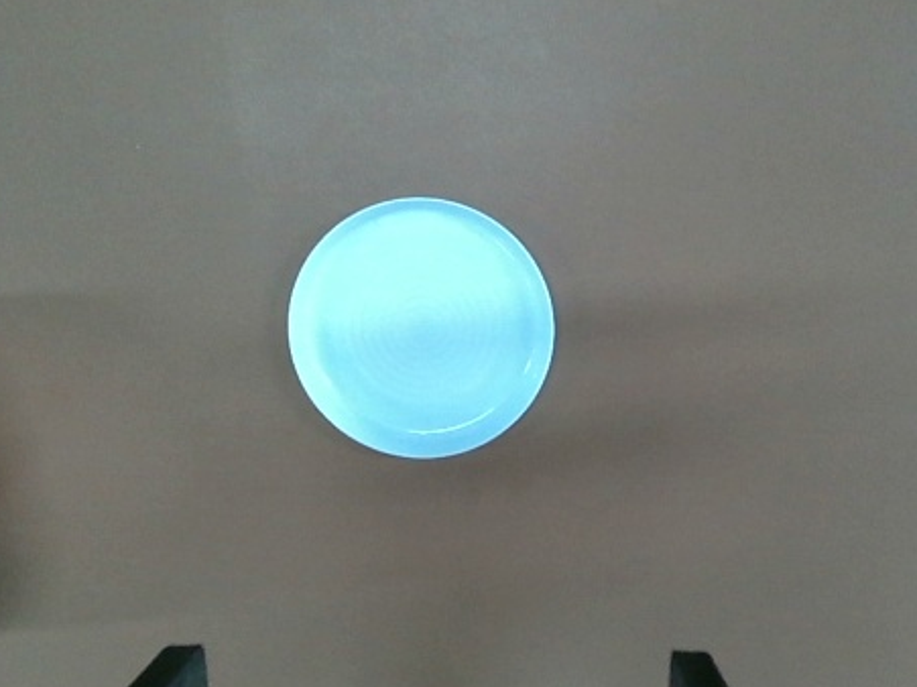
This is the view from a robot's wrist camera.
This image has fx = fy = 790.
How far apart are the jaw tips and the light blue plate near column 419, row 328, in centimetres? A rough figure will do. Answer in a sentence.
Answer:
The light blue plate near column 419, row 328 is located 41 cm from the end effector's fingertips.
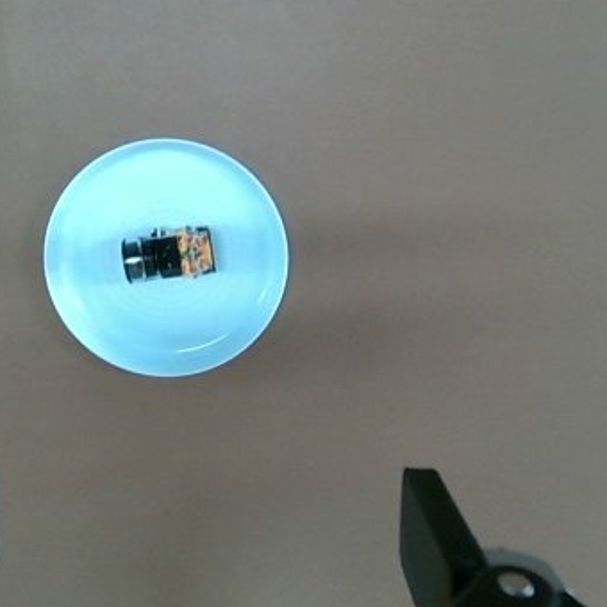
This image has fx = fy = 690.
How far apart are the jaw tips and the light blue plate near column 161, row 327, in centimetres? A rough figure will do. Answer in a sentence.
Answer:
The light blue plate near column 161, row 327 is located 39 cm from the end effector's fingertips.
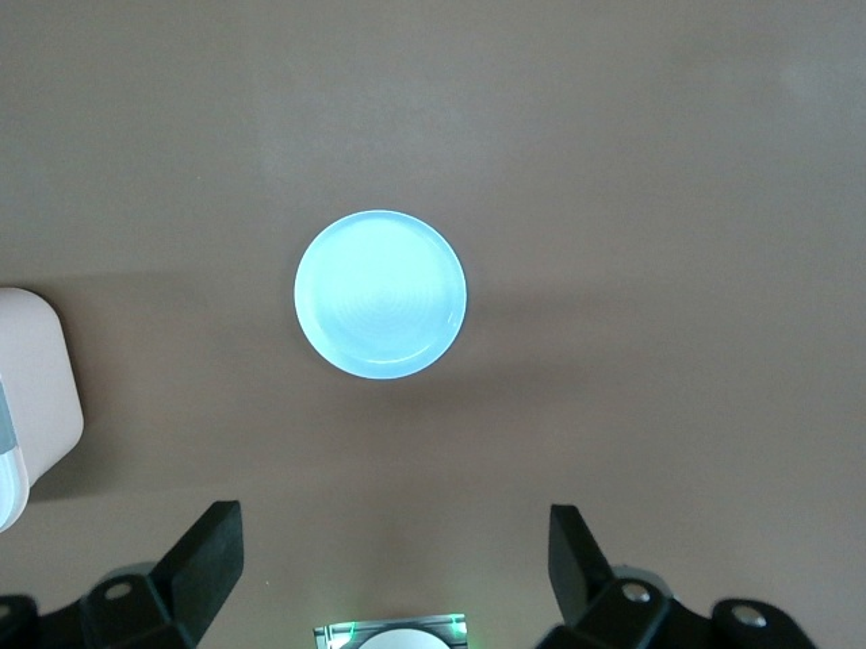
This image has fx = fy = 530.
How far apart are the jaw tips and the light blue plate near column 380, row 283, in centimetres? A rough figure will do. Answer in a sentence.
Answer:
The light blue plate near column 380, row 283 is located 43 cm from the end effector's fingertips.
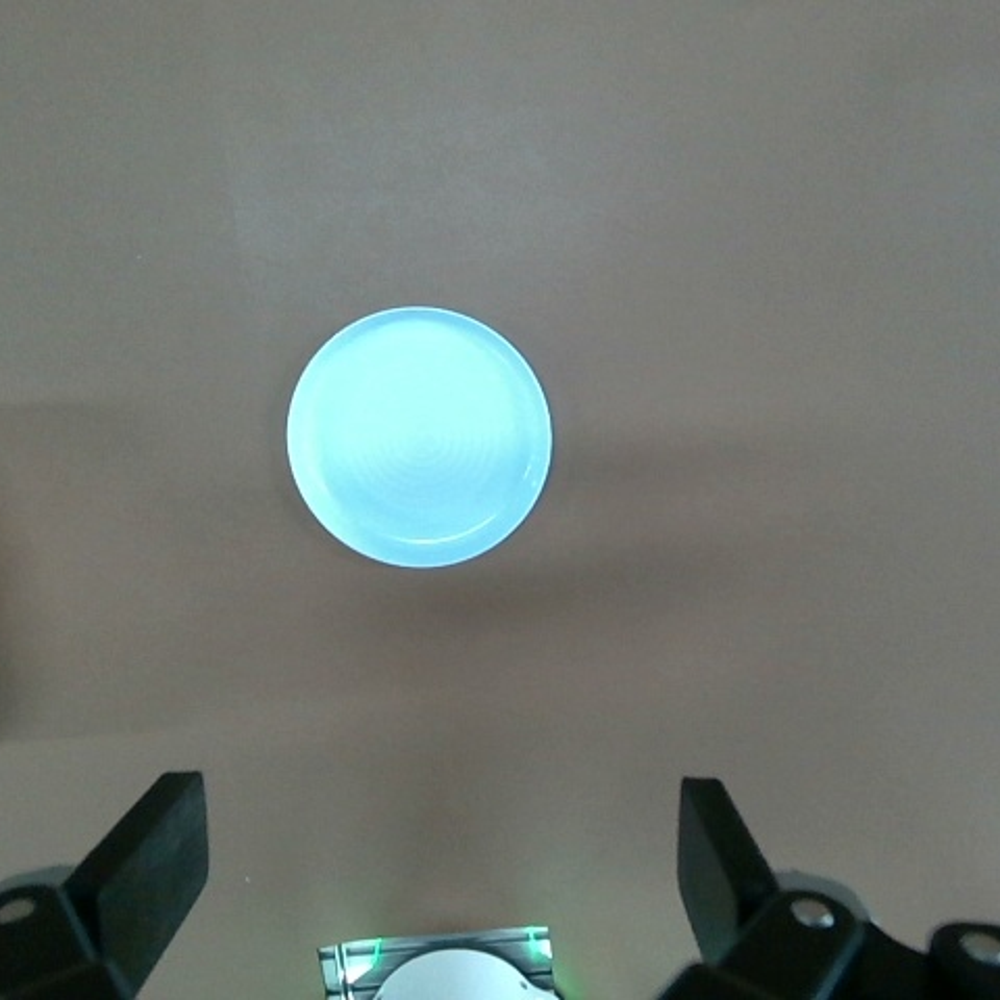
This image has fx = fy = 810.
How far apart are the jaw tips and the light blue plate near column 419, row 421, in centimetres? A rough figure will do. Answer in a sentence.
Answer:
The light blue plate near column 419, row 421 is located 43 cm from the end effector's fingertips.
